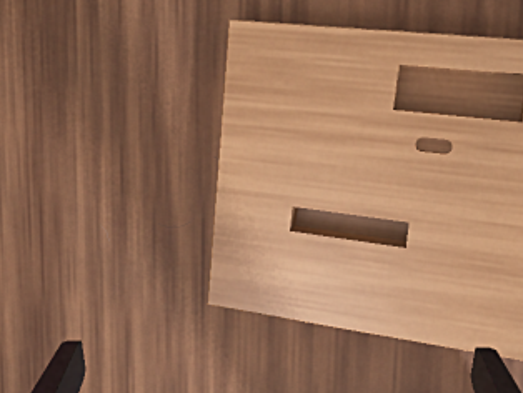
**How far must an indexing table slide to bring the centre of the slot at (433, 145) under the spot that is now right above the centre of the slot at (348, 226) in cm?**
4.9

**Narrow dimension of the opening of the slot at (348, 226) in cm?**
1.1

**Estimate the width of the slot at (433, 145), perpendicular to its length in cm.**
0.6

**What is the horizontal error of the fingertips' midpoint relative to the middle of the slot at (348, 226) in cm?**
1.3

